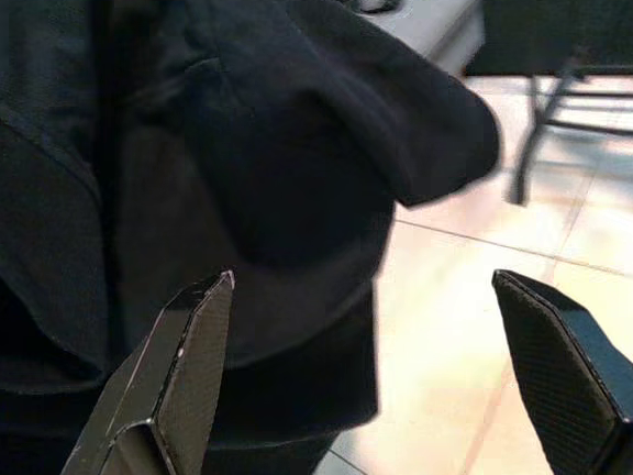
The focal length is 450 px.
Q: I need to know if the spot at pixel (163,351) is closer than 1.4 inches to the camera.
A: no
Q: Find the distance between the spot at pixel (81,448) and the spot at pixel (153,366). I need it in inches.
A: About 0.6 inches.
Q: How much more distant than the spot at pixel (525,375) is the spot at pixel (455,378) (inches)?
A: Roughly 28.4 inches farther from the camera.
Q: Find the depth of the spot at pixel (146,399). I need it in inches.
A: The depth is 2.8 inches.
